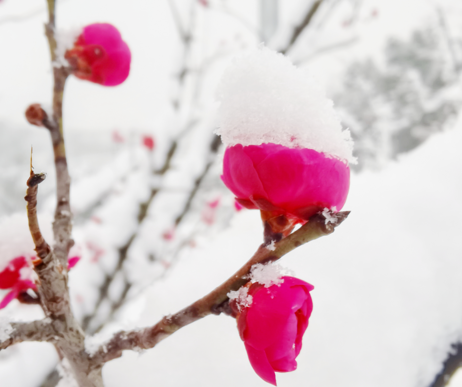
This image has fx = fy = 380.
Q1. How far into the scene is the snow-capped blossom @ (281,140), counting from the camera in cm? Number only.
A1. 4.8

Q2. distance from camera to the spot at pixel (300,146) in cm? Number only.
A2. 4.7

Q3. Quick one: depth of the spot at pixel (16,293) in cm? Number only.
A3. 6.5

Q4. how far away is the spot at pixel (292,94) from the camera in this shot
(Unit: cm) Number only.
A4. 5.1

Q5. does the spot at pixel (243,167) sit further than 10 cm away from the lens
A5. No

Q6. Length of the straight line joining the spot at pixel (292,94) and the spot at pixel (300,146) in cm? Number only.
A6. 0.8

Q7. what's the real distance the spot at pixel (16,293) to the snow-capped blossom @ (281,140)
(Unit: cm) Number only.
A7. 5.2

